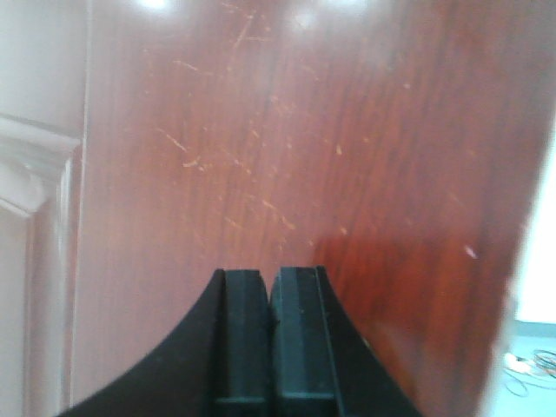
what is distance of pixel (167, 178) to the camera 177 millimetres
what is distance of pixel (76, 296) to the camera 238 millimetres
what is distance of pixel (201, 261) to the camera 167 millimetres
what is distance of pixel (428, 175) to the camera 108 millimetres
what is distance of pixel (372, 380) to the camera 71 millimetres
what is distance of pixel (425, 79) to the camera 107 millimetres
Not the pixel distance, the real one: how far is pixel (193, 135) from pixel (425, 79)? 89 millimetres
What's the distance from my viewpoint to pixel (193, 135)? 164 millimetres
